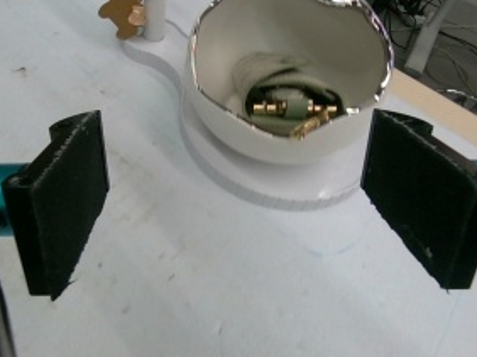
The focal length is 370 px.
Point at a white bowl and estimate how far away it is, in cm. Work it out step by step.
Pixel: (291, 14)
Endpoints: (195, 28), (376, 104)
Size in the image = √((376 - 195)² + (104 - 28)²) = 196 px
True size ≈ 12.0 cm
Distance from the camera = focal length × true size / size in the image = 370 × 12.0 / 196 = 22.7 cm
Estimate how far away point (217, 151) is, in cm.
27.2
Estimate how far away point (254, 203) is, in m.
0.27
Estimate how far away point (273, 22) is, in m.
0.26
